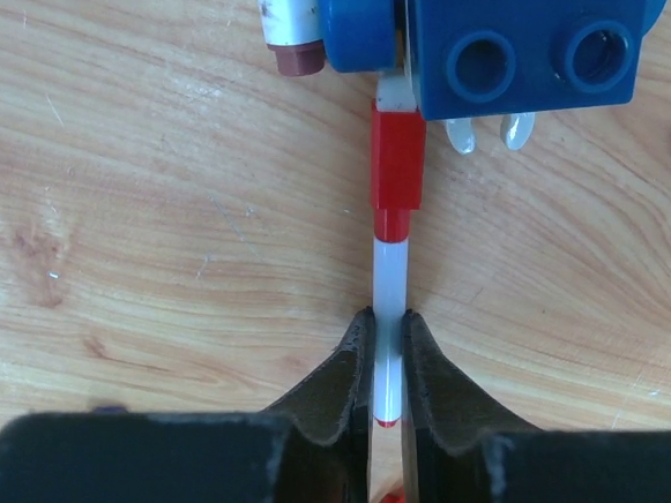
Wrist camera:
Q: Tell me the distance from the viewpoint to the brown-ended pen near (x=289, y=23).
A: 10.1cm
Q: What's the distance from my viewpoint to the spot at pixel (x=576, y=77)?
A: 6.8cm
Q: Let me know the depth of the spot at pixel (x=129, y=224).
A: 13.8cm
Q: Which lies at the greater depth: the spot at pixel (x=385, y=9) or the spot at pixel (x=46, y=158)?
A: the spot at pixel (x=46, y=158)
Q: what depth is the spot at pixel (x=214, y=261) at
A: 14.3cm
